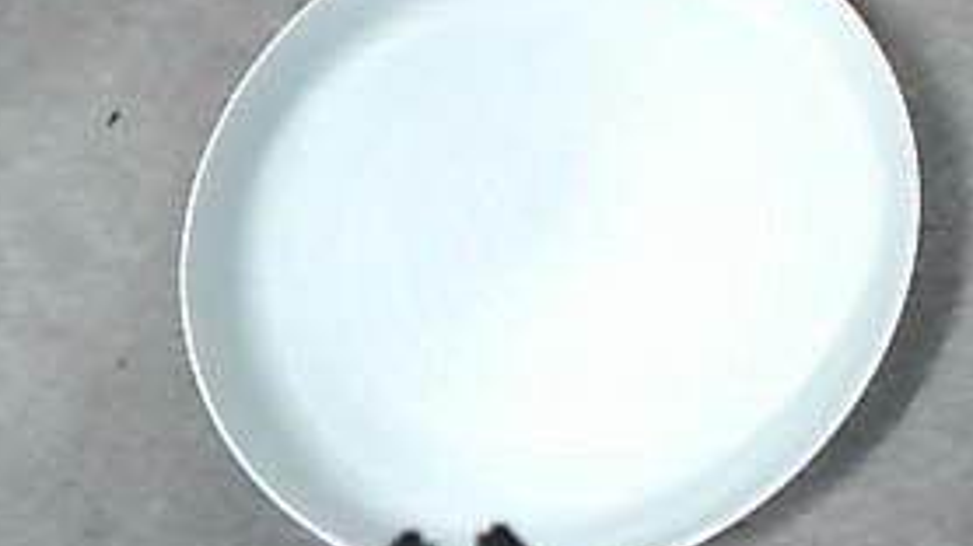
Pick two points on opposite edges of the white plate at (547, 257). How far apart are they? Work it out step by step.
True size ≈ 18.5 cm
Opposite edges: (187, 238), (915, 238)
Size in the image = 915 - 187 = 728 px
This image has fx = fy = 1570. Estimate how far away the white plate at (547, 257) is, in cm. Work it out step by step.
Depth = focal length · true size / size in the image = 1570 · 18.5 / 728 = 39.9 cm
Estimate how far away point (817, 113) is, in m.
0.387
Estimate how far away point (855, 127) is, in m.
0.381
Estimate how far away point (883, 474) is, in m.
0.353
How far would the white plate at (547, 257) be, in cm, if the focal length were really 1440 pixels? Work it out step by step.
Depth = focal length · true size / size in the image = 1440 · 18.5 / 728 = 36.6 cm
